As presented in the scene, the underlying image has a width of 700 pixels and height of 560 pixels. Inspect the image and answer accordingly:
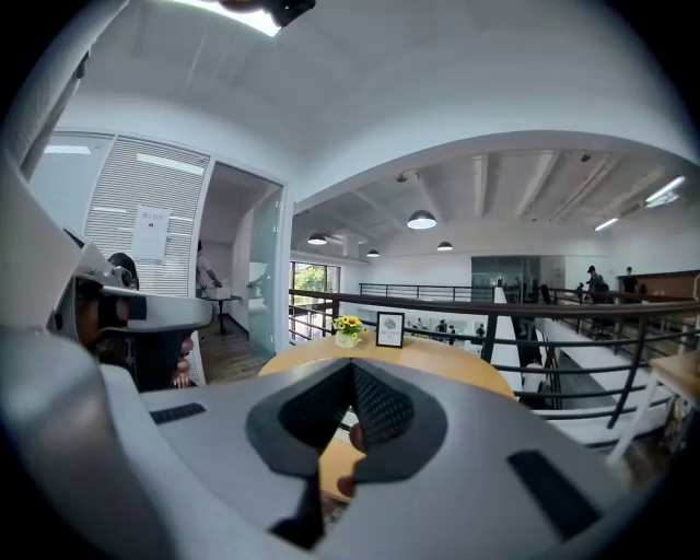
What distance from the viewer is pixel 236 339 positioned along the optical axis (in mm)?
2417

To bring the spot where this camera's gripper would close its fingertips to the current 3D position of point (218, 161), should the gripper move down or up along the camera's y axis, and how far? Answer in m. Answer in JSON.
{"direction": "up", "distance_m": 1.190}

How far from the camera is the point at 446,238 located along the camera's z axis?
533.4 cm

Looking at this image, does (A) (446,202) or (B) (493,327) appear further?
(A) (446,202)

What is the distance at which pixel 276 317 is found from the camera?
1815 millimetres

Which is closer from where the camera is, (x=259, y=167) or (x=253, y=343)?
(x=259, y=167)

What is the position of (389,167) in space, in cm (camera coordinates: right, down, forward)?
(33.6, -90.6, 122.7)

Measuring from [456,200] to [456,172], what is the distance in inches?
48.61

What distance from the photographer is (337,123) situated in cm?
165.2

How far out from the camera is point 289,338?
6.395 feet

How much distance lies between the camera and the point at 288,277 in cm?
191.9

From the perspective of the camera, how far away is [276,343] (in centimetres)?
181.8

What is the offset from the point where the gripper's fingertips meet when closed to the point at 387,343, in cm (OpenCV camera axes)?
(21.0, 32.0, 73.3)

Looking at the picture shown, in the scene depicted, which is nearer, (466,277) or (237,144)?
(237,144)

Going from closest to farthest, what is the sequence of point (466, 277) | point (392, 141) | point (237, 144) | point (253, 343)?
point (392, 141), point (237, 144), point (253, 343), point (466, 277)

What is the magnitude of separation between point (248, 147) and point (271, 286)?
166.5cm

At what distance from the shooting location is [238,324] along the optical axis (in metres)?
3.09

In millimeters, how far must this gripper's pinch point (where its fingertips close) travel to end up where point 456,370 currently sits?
726

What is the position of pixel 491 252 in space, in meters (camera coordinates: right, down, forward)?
(4.666, -0.757, 4.420)

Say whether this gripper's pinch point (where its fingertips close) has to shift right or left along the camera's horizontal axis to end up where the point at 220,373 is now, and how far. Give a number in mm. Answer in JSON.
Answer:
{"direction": "left", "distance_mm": 1473}

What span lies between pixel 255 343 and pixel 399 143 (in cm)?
304.6

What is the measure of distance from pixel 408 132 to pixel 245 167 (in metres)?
1.65

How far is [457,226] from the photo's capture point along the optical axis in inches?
199.92

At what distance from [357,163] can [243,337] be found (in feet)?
10.31

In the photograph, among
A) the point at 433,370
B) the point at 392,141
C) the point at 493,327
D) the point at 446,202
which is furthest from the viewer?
the point at 446,202

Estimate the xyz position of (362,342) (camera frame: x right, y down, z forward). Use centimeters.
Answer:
(7.2, 39.1, 90.5)

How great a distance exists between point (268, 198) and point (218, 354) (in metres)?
2.31
